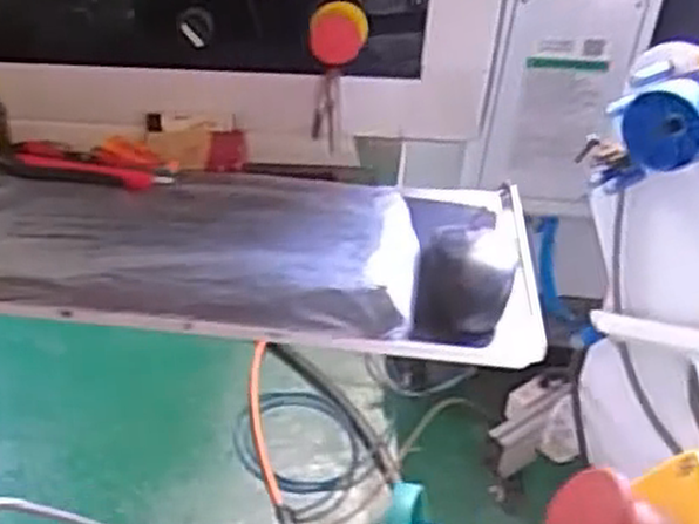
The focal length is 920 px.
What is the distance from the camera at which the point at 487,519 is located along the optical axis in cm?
206.0

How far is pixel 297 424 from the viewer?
215.3cm

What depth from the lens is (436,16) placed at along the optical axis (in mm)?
789

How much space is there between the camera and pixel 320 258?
673mm

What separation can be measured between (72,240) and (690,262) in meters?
1.290

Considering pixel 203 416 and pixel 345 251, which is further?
pixel 203 416

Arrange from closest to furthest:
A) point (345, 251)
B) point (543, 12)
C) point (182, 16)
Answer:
point (345, 251)
point (182, 16)
point (543, 12)

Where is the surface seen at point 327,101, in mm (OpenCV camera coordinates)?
(-20, -136, 791)

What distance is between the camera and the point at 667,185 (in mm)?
1666

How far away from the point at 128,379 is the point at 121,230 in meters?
1.584

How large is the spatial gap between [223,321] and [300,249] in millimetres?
86

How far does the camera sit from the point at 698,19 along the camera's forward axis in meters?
2.011

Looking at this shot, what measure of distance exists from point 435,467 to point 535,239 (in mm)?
553

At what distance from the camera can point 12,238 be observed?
686 millimetres

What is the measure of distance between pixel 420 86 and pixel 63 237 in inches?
13.26

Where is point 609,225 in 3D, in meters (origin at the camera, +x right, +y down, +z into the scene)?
(0.452, -0.066, 1.802)

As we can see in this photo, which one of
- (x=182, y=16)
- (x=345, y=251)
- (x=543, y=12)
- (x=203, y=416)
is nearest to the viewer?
(x=345, y=251)

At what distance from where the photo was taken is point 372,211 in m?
0.733

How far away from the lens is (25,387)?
87.05 inches

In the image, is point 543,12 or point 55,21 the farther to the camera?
point 543,12

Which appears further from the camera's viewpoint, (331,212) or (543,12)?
(543,12)

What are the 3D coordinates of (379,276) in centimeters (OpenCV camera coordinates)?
(1.8, 1.0, 66.3)

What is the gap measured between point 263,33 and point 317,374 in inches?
61.64
